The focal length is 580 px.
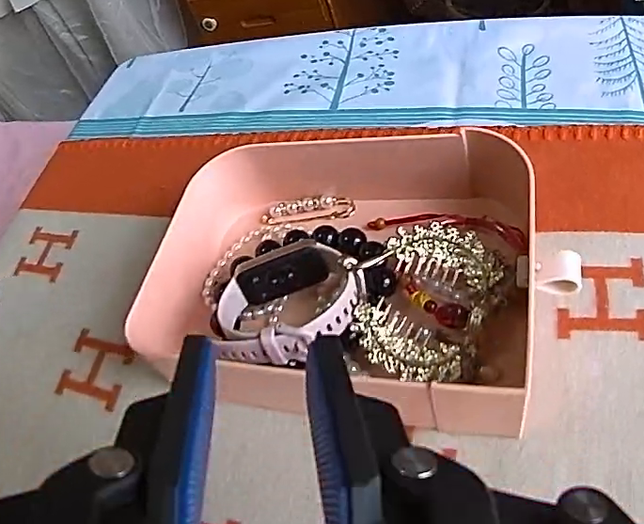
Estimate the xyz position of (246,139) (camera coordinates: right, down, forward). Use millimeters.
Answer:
(-50, -81, 375)

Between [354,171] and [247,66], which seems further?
[247,66]

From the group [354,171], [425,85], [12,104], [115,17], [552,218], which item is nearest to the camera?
[552,218]

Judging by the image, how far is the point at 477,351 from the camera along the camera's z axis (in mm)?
237

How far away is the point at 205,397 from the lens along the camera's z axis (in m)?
0.098

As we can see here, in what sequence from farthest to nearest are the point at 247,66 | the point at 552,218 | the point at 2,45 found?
1. the point at 2,45
2. the point at 247,66
3. the point at 552,218

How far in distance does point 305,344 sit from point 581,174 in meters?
0.175

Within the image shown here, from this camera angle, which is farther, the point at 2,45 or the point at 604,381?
the point at 2,45

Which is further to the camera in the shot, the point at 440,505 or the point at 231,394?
the point at 231,394

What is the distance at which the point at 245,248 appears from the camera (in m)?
0.316

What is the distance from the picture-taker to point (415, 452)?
0.086m

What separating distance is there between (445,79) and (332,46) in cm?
10.6

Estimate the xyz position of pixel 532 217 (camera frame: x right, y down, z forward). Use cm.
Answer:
(8.5, -1.6, 22.1)

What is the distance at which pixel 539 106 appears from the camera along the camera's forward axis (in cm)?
32.6

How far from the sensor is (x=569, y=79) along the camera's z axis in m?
0.333

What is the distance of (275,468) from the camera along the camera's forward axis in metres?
0.241

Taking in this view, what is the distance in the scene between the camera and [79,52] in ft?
4.059

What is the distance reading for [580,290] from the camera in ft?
0.820

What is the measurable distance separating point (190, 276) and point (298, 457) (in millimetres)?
111

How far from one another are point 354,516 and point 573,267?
18.2 cm

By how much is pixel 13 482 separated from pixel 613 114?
400 mm

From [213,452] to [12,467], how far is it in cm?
12.2

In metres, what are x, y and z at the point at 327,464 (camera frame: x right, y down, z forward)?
(0.001, 0.033, 0.091)
